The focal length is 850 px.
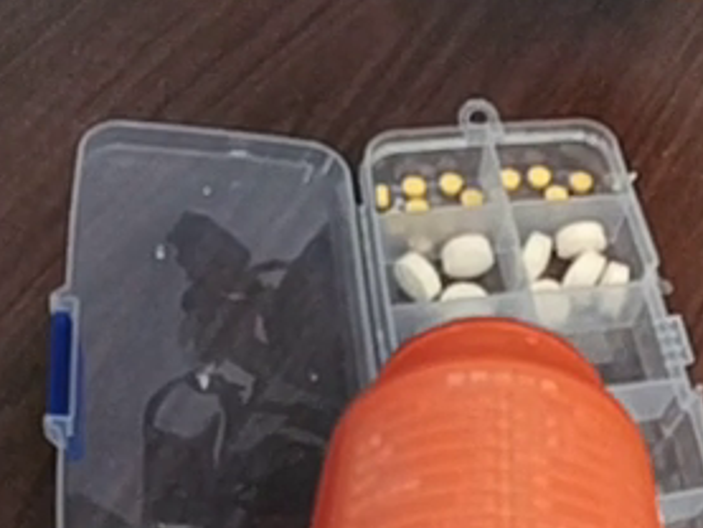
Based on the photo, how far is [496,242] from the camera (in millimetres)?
201

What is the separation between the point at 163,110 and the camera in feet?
0.809

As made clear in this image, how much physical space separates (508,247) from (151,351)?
8.7cm

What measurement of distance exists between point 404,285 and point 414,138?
43 mm

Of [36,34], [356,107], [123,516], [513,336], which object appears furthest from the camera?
[36,34]

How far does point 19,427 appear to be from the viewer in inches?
7.55

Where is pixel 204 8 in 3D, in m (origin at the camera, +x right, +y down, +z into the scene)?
(-0.049, -0.084, 0.273)

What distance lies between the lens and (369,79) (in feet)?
0.818

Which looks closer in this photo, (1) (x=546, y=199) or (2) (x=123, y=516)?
(2) (x=123, y=516)

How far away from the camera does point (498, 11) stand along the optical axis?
0.877 feet

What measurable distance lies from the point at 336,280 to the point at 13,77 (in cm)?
13.6

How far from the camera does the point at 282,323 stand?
20.1cm

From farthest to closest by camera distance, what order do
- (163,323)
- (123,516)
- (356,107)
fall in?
(356,107), (163,323), (123,516)

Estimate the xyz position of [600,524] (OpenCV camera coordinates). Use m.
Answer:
(0.027, 0.029, 0.089)

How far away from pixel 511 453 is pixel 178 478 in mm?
106

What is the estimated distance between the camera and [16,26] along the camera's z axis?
0.276m

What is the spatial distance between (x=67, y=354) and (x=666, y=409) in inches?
4.85

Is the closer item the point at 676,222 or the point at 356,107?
the point at 676,222

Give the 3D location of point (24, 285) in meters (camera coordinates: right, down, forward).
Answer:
(-0.086, 0.003, 0.214)

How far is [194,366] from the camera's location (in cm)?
19.5

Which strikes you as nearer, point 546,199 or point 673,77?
point 546,199

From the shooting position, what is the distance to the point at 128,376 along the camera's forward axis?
0.193 m
